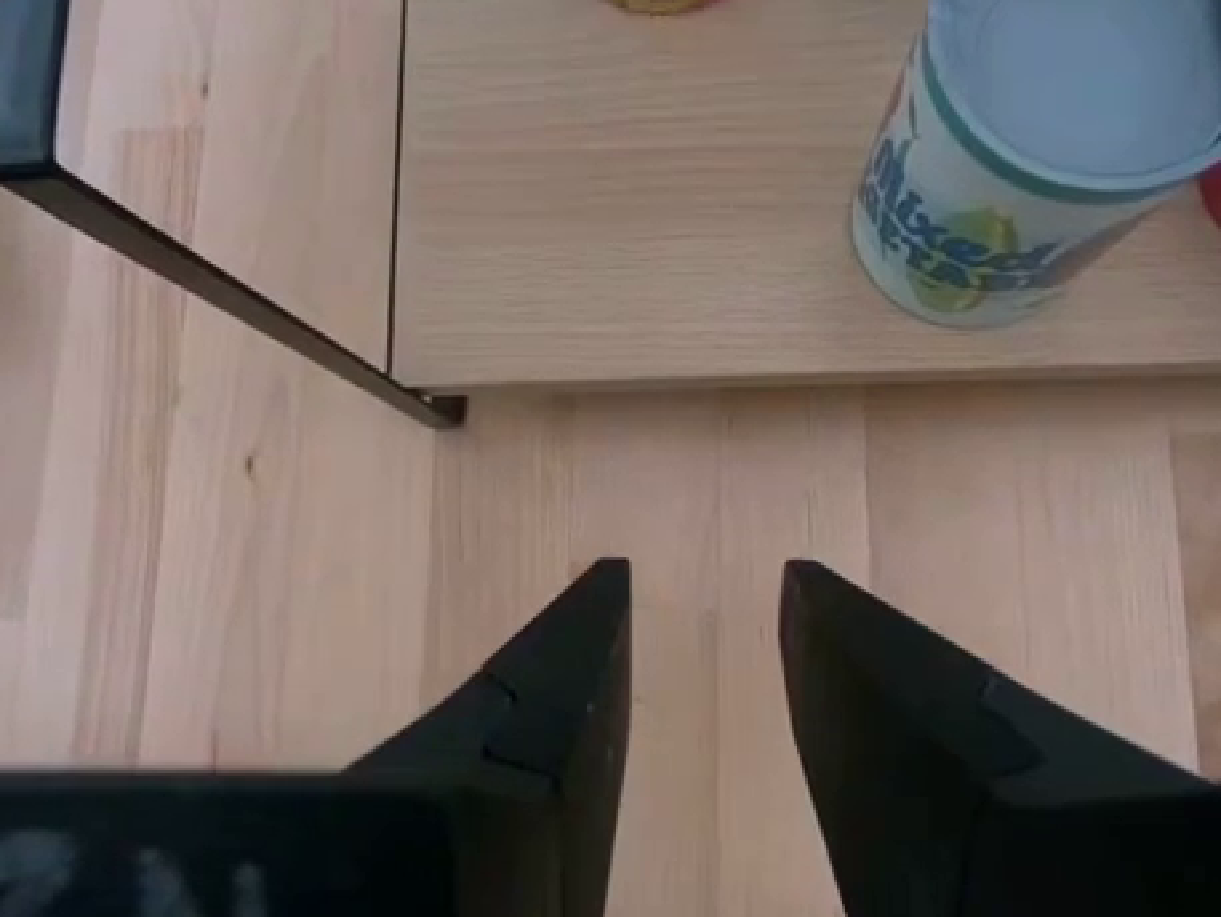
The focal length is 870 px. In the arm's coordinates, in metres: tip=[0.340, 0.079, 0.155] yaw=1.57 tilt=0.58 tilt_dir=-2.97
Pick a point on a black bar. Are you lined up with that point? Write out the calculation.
Black bar: at (139, 235)
Going straight down, the gripper lands at: (721, 642)
Error right in the picture ≈ -0.089 m
Error up in the picture ≈ 0.060 m
Picture right, in the arm's axes = (cos(yaw), sin(yaw)) = (cos(1.57), sin(1.57)) = (0.001, 1.000)
Picture up, in the arm's axes = (-sin(yaw), cos(yaw)) = (-1.000, 0.001)
Move = error right × picture right + error up × picture up = -0.089 × (0.001, 1.000) + 0.060 × (-1.000, 0.001) = (-0.060, -0.089) m
Target = tip + move = (0.340, 0.079) + (-0.060, -0.089) = (0.280, -0.010) m
Distance to move = √((-0.060)² + (-0.089)²) = 0.107 m
Lined up (within 0.02 m)? 0.107 ≥ 0.02, so no
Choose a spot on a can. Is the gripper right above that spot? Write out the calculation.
Can: at (1083, 91)
Going straight down, the gripper lands at: (721, 642)
Error right in the picture ≈ 0.070 m
Error up in the picture ≈ 0.099 m
Picture right, in the arm's axes = (cos(yaw), sin(yaw)) = (cos(1.57), sin(1.57)) = (0.001, 1.000)
Picture up, in the arm's axes = (-sin(yaw), cos(yaw)) = (-1.000, 0.001)
Move = error right × picture right + error up × picture up = 0.070 × (0.001, 1.000) + 0.099 × (-1.000, 0.001) = (-0.099, 0.070) m
Target = tip + move = (0.340, 0.079) + (-0.099, 0.070) = (0.241, 0.149) m
Distance to move = √((-0.099)² + 0.070²) = 0.121 m
Lined up (within 0.02 m)? 0.121 ≥ 0.02, so no
